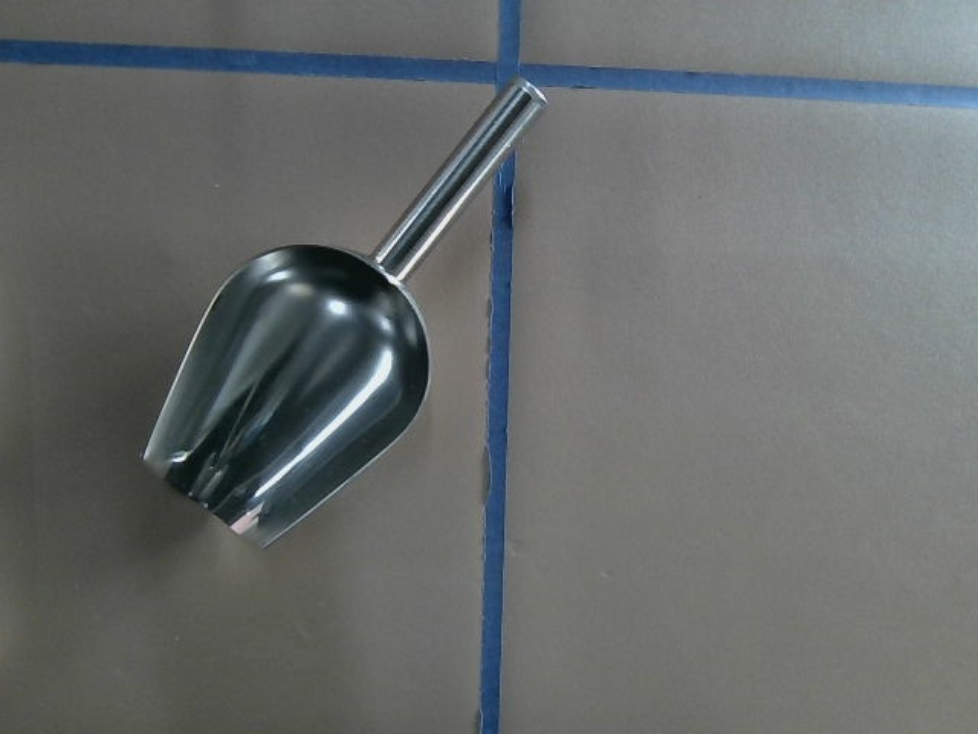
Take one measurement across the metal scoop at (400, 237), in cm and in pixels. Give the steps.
Actual size ≈ 23.3 cm
Endpoints: (204, 507), (517, 78)
Apparent size = √((517 − 204)² + (507 − 78)²) = 531 px
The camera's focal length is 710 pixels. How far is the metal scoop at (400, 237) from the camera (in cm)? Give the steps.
Depth = focal length × actual size ÷ apparent size = 710 × 23.3 ÷ 531 = 31.2 cm
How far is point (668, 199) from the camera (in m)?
0.342
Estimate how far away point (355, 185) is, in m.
0.332
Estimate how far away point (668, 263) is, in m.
0.345
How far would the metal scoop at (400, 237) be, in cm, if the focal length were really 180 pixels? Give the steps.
Depth = focal length × actual size ÷ apparent size = 180 × 23.3 ÷ 531 = 7.9 cm
